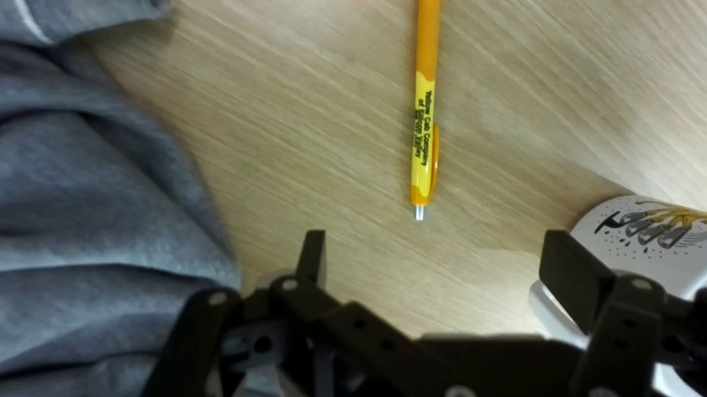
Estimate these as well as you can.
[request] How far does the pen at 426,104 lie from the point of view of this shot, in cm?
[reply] Roughly 20.8 cm.
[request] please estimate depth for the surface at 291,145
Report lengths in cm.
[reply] Roughly 21.3 cm.
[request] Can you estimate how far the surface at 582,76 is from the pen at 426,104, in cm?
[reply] Roughly 9.4 cm.
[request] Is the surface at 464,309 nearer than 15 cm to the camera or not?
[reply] No.
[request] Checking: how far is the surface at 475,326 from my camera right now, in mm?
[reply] Roughly 278 mm.
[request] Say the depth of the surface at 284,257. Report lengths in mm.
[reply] Roughly 235 mm.
